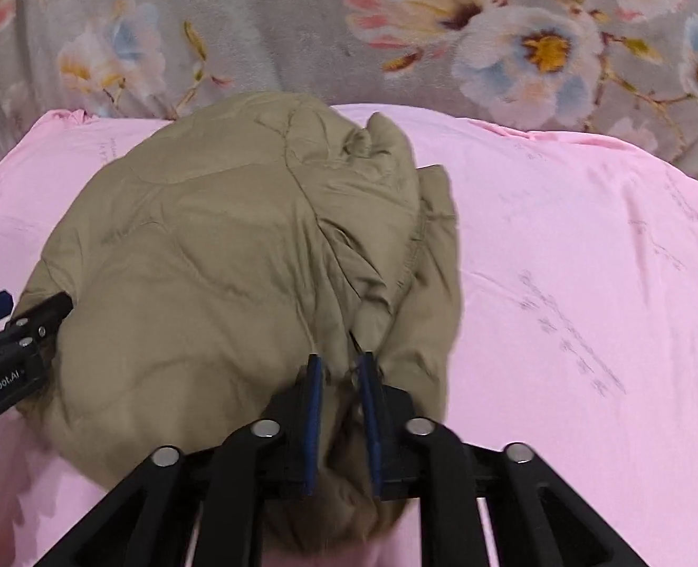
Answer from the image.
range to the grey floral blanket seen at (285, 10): 29.0 cm
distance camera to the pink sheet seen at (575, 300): 20.0 cm
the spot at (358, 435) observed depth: 10.6 cm
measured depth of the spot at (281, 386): 11.0 cm
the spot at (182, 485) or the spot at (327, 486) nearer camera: The spot at (182, 485)
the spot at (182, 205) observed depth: 13.6 cm
